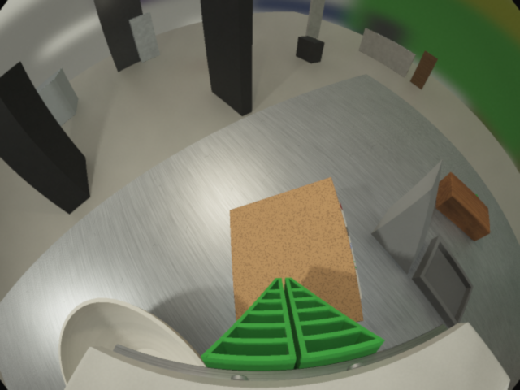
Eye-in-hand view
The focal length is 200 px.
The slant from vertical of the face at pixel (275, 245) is 61 degrees.
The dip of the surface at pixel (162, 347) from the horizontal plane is 36 degrees.
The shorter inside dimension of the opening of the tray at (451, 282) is 0.047 meters.
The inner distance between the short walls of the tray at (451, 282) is 0.081 meters.
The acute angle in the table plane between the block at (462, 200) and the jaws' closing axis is 35 degrees.
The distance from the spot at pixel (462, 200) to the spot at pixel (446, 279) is 0.092 meters.
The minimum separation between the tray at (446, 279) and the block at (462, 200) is 0.045 meters.
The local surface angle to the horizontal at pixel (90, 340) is 48 degrees.
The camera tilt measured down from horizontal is 61 degrees.
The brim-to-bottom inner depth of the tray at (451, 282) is 0.008 meters.
